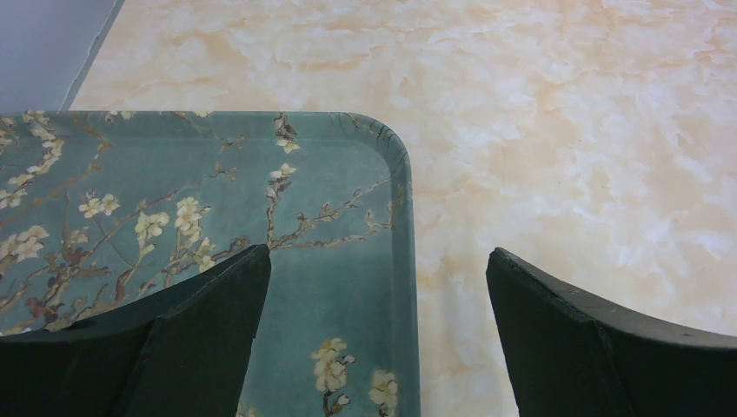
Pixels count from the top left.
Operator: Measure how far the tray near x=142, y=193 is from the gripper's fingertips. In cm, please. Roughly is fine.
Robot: Roughly 18 cm
